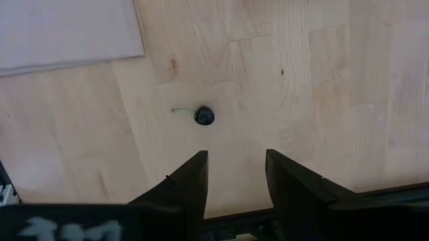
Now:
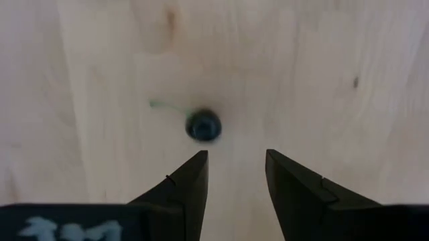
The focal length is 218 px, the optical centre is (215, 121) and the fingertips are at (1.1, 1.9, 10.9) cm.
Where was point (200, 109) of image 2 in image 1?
[200, 107]
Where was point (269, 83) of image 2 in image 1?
[234, 84]
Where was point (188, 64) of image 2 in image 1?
[188, 84]
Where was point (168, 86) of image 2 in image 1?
[179, 98]
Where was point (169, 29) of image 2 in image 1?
[173, 69]
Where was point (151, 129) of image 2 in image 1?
[175, 124]
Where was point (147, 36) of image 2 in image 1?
[162, 74]
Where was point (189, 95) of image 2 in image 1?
[192, 100]
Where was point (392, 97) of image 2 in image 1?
[305, 75]
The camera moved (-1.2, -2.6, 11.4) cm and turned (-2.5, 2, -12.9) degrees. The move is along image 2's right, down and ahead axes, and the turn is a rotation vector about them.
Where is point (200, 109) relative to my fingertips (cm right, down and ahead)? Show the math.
Same point in image 1: (200, 107)
Lens distortion: small, but there's too little parallax to triangulate reliably
Estimated depth ~ 15.4 cm
Right of the camera = (x - centre x) * depth / focal length = (200 - 215) * 15.4 / 218 = -1.1 cm
Down from the camera = (y - centre y) * depth / focal length = (109 - 121) * 15.4 / 218 = -0.8 cm
Offset = (right, down, depth) - fingertips = (-1.1, -0.8, 15.4) - (1.1, 1.9, 10.9) = (-2.2, -2.7, 4.5) cm
Between the fingers? no
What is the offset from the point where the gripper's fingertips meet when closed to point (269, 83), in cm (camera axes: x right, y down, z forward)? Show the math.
Same point in image 1: (234, 84)
Lens distortion: small
Corrected for the turn = (234, 84) rotated by (2.5, -2, 12.9) degrees = (235, 79)
Parallax in x = 235 - 269 = -34 px
Pixels from centre = 235 - 215 = 20 px
Depth = (focal length * move right - pixels from centre * move ahead) / parallax = (218 * (-1.2) - 20 * 11.4) / (-34) = (-261.6 - 228) / (-34) = -489.6 / (-34) = 14.4 cm
Right of the camera = (x - centre x) * depth / focal length = (269 - 215) * 14.4 / 218 = 3.6 cm
Down from the camera = (y - centre y) * depth / focal length = (83 - 121) * 14.4 / 218 = -2.5 cm
Offset = (right, down, depth) - fingertips = (3.6, -2.5, 14.4) - (1.1, 1.9, 10.9) = (2.5, -4.4, 3.5) cm
Between the fingers? no
